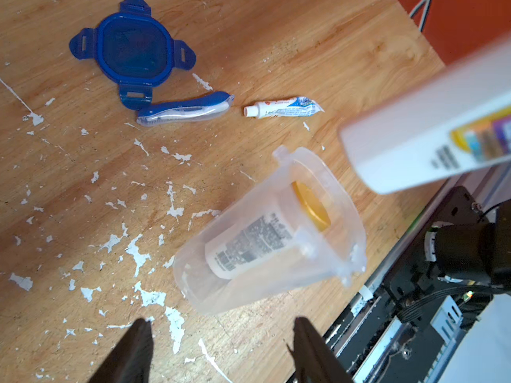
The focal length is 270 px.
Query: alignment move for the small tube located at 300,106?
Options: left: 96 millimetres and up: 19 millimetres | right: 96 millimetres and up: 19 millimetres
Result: right: 96 millimetres and up: 19 millimetres
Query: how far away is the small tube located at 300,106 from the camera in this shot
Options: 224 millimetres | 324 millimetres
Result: 324 millimetres
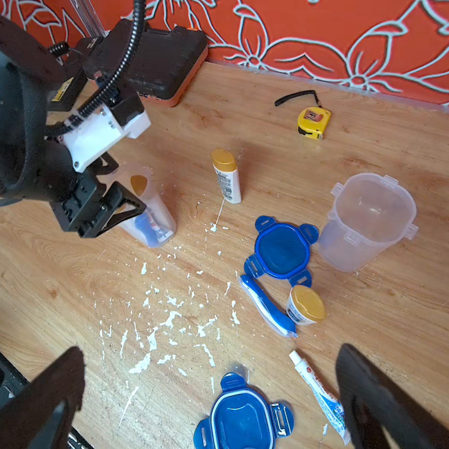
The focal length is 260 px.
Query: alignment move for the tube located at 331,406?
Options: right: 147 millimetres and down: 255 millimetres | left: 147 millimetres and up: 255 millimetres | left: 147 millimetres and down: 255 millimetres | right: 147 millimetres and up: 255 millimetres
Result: right: 147 millimetres and down: 255 millimetres
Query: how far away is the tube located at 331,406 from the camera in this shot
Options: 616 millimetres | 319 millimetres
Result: 319 millimetres
